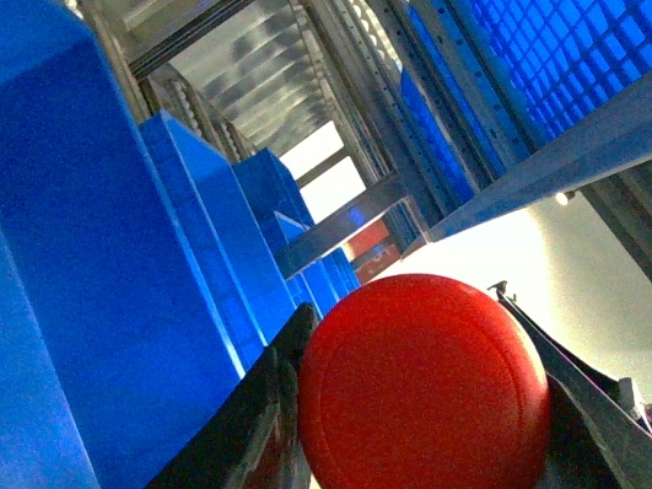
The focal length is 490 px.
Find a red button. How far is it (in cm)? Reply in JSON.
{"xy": [425, 386], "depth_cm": 7.0}
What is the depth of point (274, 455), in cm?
6.3
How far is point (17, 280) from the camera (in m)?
0.429
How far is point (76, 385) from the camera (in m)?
0.422
